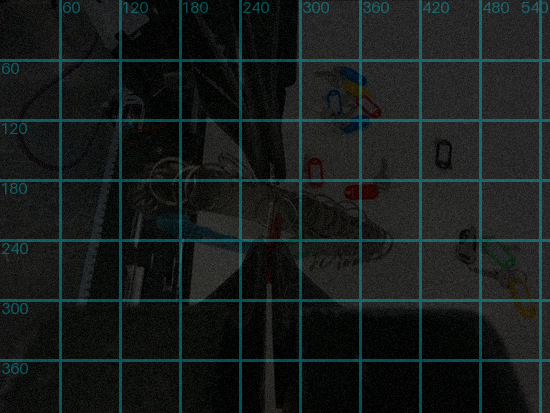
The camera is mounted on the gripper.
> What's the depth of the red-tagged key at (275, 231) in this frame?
It's about 14.9 centimeters away.
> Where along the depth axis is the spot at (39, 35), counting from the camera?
59.8 centimeters, roughly.
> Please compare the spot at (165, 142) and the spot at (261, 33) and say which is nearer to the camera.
The spot at (261, 33) sits closer.
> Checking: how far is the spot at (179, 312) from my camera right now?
The depth is 3.5 centimeters.
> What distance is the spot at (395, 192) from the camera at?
Estimated at 47.5 centimeters.
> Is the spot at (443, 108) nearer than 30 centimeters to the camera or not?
no
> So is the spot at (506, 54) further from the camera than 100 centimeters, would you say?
no
